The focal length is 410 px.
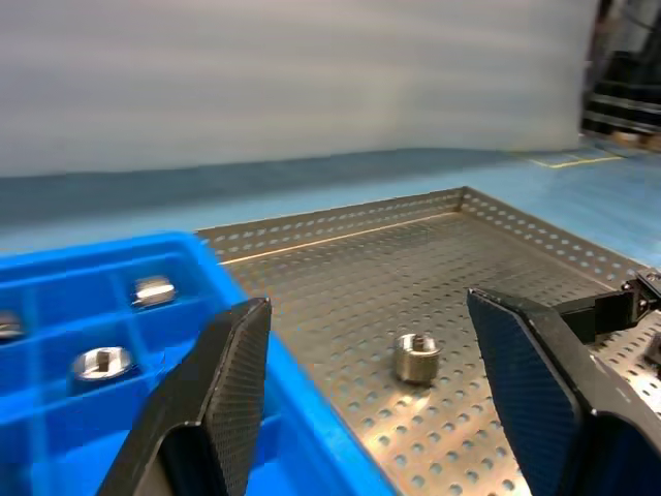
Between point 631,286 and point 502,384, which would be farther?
point 631,286

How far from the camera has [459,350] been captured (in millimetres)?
305

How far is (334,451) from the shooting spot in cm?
16.3

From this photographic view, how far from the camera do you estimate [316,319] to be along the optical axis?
31.5 cm

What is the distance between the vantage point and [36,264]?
254 millimetres

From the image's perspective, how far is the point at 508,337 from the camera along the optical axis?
8.3cm

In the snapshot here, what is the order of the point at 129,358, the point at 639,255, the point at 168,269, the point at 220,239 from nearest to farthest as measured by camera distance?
the point at 129,358 → the point at 168,269 → the point at 220,239 → the point at 639,255

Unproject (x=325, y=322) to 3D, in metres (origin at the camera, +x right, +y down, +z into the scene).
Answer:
(-0.003, 0.054, 0.313)

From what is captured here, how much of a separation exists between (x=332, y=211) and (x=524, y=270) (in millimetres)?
213

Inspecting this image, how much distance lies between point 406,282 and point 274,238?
13.6cm

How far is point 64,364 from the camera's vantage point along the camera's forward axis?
232mm

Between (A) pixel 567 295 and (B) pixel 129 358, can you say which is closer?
(B) pixel 129 358

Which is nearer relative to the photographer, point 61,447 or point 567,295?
point 61,447

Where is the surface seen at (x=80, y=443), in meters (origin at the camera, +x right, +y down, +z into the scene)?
(-0.125, 0.096, 0.203)

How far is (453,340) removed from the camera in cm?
31.4

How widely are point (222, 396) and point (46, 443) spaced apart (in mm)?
183

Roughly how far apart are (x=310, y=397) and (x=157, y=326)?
0.415ft

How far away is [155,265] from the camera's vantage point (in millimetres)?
291

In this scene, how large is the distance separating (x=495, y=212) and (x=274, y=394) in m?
0.42

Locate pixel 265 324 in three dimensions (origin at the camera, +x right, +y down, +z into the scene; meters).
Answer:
(-0.016, 0.018, 0.101)

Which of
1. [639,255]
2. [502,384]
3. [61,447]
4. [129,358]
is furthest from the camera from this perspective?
[639,255]

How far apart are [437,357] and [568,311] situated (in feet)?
0.41

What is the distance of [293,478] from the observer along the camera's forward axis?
0.627ft
